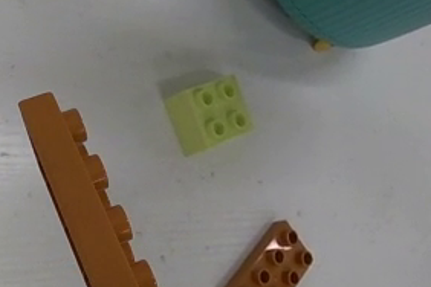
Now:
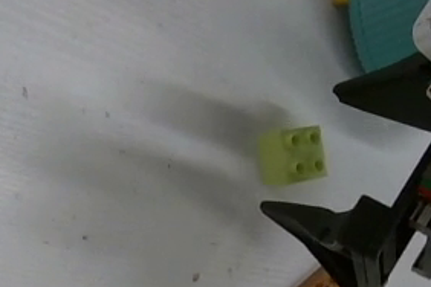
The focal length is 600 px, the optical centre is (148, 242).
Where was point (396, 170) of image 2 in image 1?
[334, 107]
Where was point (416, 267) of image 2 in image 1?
moved
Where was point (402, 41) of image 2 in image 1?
out of view
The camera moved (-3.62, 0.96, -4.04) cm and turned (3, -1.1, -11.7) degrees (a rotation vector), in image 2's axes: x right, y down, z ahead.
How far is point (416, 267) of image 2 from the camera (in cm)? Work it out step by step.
Match in image 1: it moved, so can't triangulate
Estimated depth ≈ 29.4 cm
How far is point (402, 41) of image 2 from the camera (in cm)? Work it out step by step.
Match in image 1: out of view, so can't triangulate
Estimated depth ≈ 35.5 cm
